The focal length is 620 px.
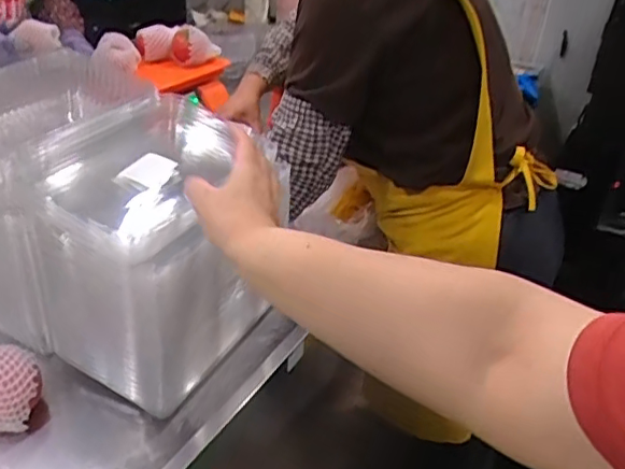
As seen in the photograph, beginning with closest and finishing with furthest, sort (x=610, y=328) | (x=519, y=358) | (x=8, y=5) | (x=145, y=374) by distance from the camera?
(x=610, y=328)
(x=519, y=358)
(x=145, y=374)
(x=8, y=5)

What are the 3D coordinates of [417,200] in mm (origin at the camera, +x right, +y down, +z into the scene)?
(145, -47, 865)

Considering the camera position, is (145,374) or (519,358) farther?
(145,374)

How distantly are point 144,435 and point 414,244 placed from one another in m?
0.457

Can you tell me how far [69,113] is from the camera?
0.845 m

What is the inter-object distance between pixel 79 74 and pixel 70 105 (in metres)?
0.049

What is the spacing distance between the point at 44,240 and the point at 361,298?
36.2cm

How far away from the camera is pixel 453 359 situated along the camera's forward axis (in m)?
0.386

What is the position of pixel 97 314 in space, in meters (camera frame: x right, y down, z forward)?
(-0.222, 0.083, 0.624)

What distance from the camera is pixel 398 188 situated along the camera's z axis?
2.839 ft

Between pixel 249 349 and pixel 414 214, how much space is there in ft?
0.992

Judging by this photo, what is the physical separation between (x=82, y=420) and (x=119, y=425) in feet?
0.149

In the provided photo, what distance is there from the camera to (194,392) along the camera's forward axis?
2.331 ft

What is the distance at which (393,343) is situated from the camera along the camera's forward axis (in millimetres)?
416

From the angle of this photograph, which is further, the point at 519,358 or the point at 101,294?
the point at 101,294

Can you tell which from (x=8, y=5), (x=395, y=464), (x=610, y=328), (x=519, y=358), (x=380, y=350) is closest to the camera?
(x=610, y=328)

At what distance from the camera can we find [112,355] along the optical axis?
64.6 centimetres

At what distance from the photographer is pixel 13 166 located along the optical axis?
605 mm

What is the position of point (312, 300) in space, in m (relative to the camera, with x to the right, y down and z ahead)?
(0.000, 0.049, 0.455)

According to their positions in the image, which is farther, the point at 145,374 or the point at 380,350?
the point at 145,374

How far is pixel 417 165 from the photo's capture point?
820mm

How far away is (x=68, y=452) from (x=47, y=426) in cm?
4.8

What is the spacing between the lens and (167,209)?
602 millimetres
